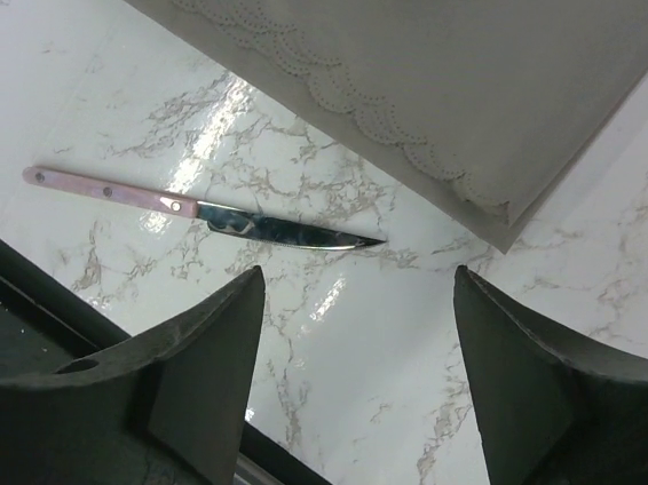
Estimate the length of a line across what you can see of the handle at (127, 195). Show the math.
Real size ≈ 11.7 cm
Edge pixels: (23, 174), (197, 209)
Size in the image = √((197 - 23)² + (209 - 174)²) = 177 px
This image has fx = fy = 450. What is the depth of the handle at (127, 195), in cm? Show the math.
Depth = focal length · real size / size in the image = 450 · 11.7 / 177 = 29.7 cm
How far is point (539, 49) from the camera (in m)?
0.25
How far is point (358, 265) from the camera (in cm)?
28.5
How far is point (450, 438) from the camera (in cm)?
30.1
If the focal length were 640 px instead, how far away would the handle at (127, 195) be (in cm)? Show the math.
Depth = focal length · real size / size in the image = 640 · 11.7 / 177 = 42.3 cm
